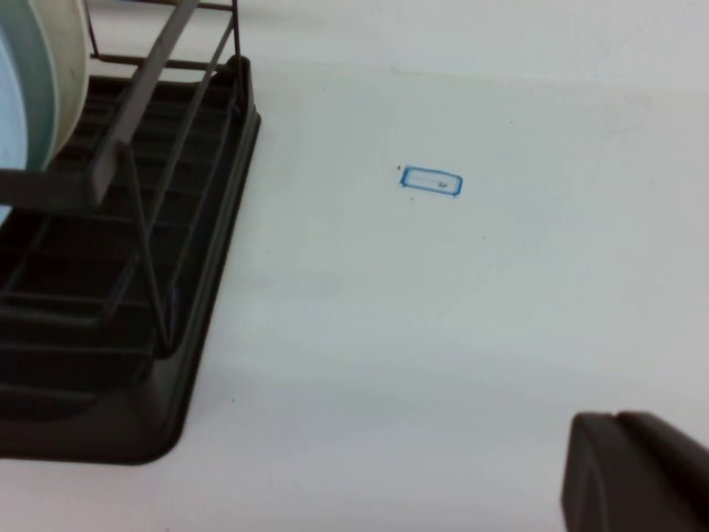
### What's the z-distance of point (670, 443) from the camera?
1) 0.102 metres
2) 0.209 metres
1

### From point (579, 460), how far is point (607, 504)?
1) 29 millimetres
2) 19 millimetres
2

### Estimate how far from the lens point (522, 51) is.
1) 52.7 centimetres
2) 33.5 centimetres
1

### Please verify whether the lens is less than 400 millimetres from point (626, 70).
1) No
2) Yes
1

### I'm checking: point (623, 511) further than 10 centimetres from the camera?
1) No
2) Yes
1

